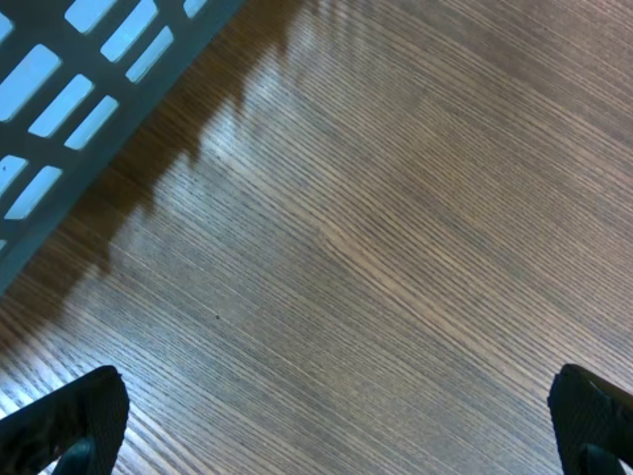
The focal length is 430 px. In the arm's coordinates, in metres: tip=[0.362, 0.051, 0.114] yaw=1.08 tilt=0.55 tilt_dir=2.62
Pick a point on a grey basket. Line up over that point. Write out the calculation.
Grey basket: at (48, 73)
Spot straight below the gripper: (336, 326)
Gap right in the image ≈ -0.097 m
Gap up in the image ≈ 0.092 m
Image right, in the arm's axes = (cos(yaw), sin(yaw)) = (cos(1.08), sin(1.08)) = (0.471, 0.882)
Image up, in the arm's axes = (-sin(yaw), cos(yaw)) = (-0.882, 0.471)
Move = gap right × image right + gap up × image up = -0.097 × (0.471, 0.882) + 0.092 × (-0.882, 0.471) = (-0.127, -0.042) m
Target = tip + move = (0.362, 0.051) + (-0.127, -0.042) = (0.235, 0.009) m
Distance to move = √((-0.127)² + (-0.042)²) = 0.134 m
Lined up before moving (within 0.02 m)? 0.134 ≥ 0.02, so no
